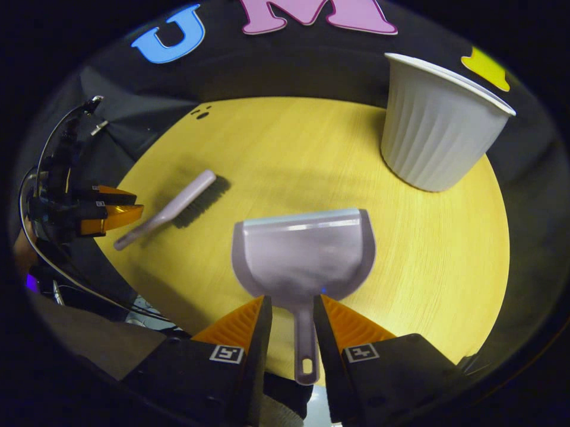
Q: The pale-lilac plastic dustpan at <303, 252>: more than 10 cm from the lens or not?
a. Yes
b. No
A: a
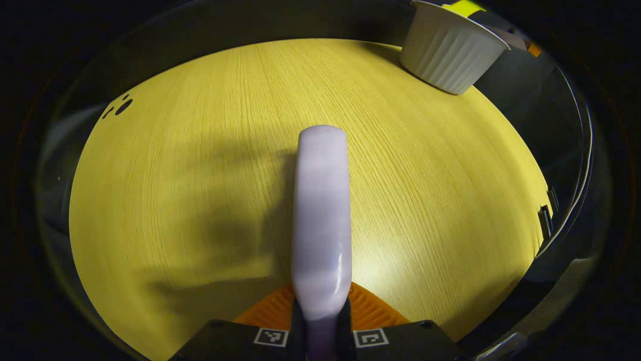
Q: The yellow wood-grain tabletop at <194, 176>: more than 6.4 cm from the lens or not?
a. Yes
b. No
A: a
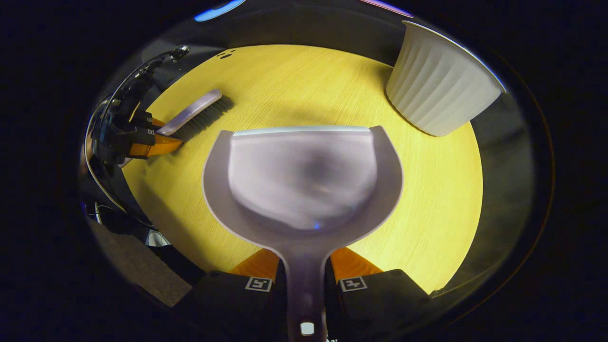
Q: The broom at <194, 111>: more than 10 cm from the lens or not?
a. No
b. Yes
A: b
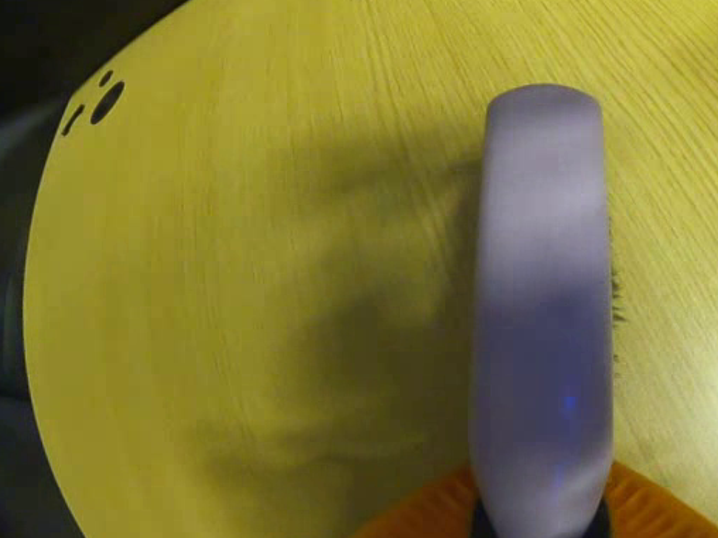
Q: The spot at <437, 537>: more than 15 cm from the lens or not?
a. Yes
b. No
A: b
